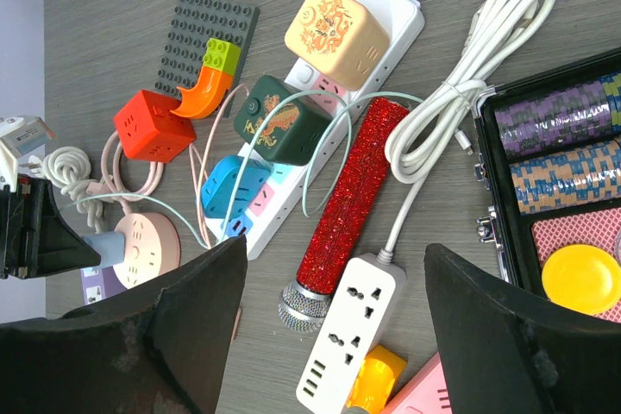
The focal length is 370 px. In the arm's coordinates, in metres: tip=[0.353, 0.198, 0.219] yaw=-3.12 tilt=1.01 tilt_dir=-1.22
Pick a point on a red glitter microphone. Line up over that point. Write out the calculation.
Red glitter microphone: pixel (308, 292)
Spot straight below the gripper: (444, 237)
Offset right in the picture ≈ -0.115 m
Offset up in the picture ≈ -0.052 m
Picture right, in the arm's axes = (cos(yaw), sin(yaw)) = (cos(-3.12), sin(-3.12)) = (-1.000, -0.022)
Picture up, in the arm's axes = (-sin(yaw), cos(yaw)) = (0.022, -1.000)
Move = offset right × picture right + offset up × picture up = -0.115 × (-1.000, -0.022) + (-0.052) × (0.022, -1.000) = (0.114, 0.055) m
Goal = tip + move = (0.353, 0.198) + (0.114, 0.055) = (0.467, 0.253) m
Length of the move = √(0.114² + 0.055²) = 0.127 m
Lined up already (within 0.02 m)? 0.127 ≥ 0.02, so no
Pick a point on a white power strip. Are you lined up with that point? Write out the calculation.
White power strip: pixel (371, 282)
Spot straight below the gripper: (444, 237)
Offset right in the picture ≈ -0.058 m
Offset up in the picture ≈ -0.040 m
Picture right, in the arm's axes = (cos(yaw), sin(yaw)) = (cos(-3.12), sin(-3.12)) = (-1.000, -0.022)
Picture up, in the arm's axes = (-sin(yaw), cos(yaw)) = (0.022, -1.000)
Move = offset right × picture right + offset up × picture up = -0.058 × (-1.000, -0.022) + (-0.040) × (0.022, -1.000) = (0.057, 0.041) m
Goal = tip + move = (0.353, 0.198) + (0.057, 0.041) = (0.410, 0.239) m
Length of the move = √(0.057² + 0.041²) = 0.070 m
Lined up (within 0.02 m)? 0.070 ≥ 0.02, so no
